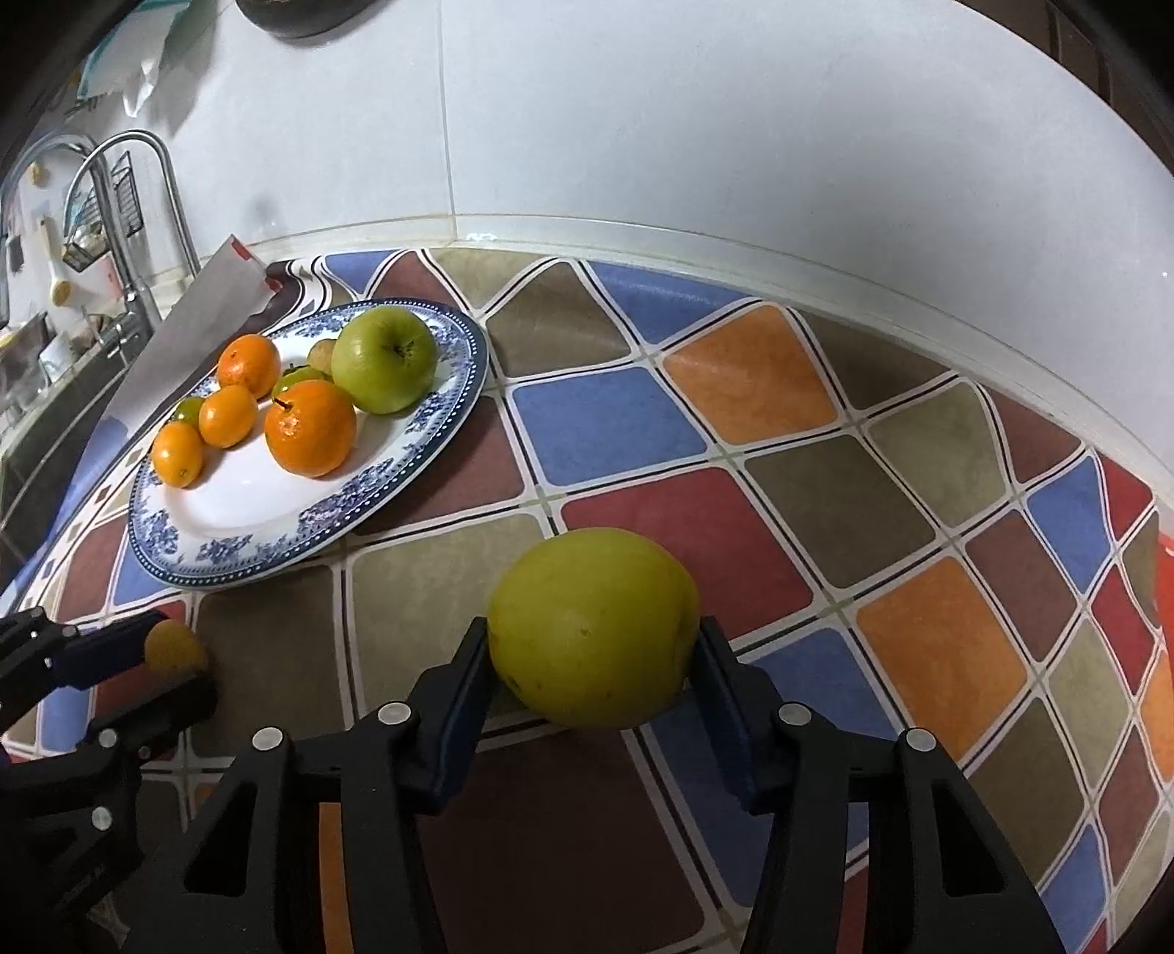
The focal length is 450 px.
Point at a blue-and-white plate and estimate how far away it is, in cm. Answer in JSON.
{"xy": [250, 518], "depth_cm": 15.1}
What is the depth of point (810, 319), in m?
0.18
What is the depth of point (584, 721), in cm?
8.9
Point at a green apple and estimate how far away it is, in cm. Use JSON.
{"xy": [385, 356], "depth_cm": 16.6}
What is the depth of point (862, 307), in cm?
18.9
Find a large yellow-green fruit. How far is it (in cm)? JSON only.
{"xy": [593, 621], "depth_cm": 8.5}
